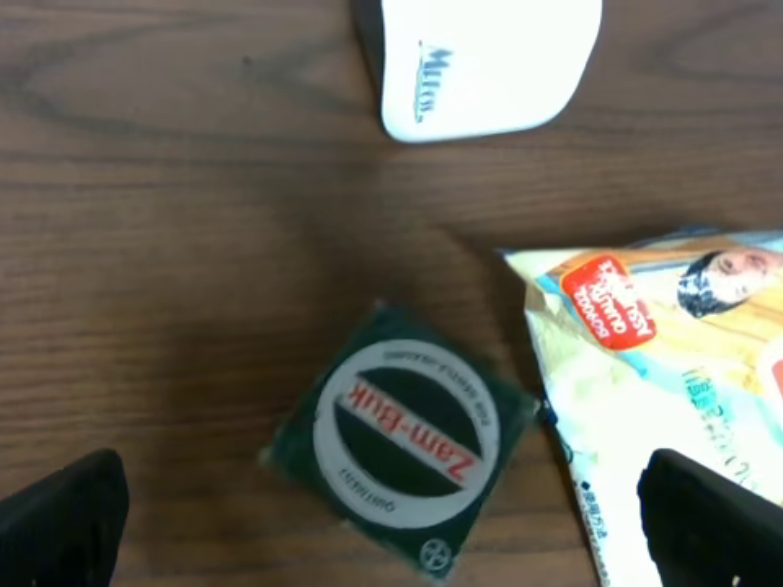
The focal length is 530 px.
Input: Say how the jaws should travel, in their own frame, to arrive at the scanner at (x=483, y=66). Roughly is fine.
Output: Right 4 cm, up 6 cm, forward 15 cm
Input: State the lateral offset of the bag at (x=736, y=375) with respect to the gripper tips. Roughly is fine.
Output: Right 10 cm
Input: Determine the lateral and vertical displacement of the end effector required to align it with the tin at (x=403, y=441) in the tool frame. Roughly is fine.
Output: Right 1 cm, down 4 cm
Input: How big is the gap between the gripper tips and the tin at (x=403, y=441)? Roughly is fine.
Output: 6 cm
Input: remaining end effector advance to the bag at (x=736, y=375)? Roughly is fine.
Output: 5 cm
